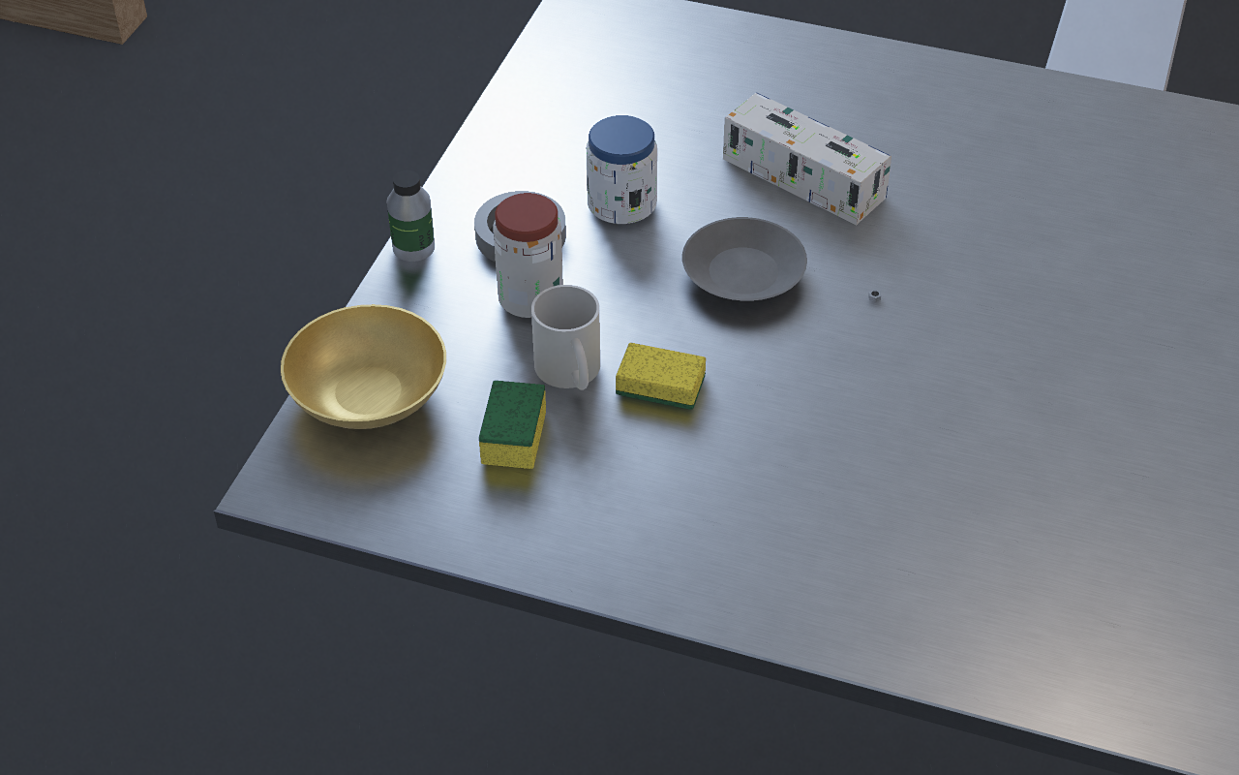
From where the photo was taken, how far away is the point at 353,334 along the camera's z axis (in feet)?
6.690

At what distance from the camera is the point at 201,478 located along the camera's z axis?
10.204ft

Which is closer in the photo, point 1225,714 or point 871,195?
point 1225,714

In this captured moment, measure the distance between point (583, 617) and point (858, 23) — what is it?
2.461 metres

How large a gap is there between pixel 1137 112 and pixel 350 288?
5.190 ft

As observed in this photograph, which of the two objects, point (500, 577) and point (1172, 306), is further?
point (1172, 306)

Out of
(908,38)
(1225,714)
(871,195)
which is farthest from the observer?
(908,38)

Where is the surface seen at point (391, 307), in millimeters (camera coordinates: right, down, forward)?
(-246, -86, 2030)

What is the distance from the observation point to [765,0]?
4.061m

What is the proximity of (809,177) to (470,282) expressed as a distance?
1.364ft

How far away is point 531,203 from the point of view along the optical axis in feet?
6.650

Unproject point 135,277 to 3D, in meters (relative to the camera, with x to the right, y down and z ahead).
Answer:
(-0.887, -0.202, 3.454)

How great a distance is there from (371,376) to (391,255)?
0.199 metres

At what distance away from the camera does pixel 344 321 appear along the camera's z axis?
6.672 ft

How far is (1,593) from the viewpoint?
2.944 metres

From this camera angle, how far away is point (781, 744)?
2.742 meters

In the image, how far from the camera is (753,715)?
2778 millimetres
